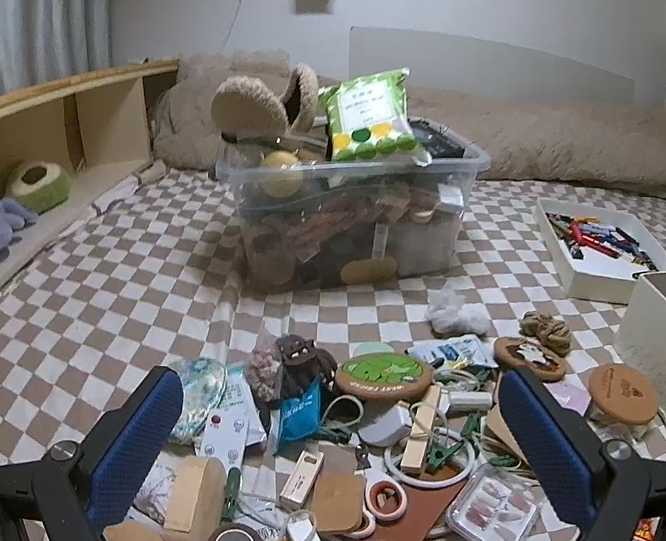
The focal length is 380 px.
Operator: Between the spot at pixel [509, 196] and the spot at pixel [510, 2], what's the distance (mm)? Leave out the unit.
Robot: 751
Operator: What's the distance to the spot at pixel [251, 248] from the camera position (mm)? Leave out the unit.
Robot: 519
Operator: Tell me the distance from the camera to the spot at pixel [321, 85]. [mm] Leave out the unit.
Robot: 1035
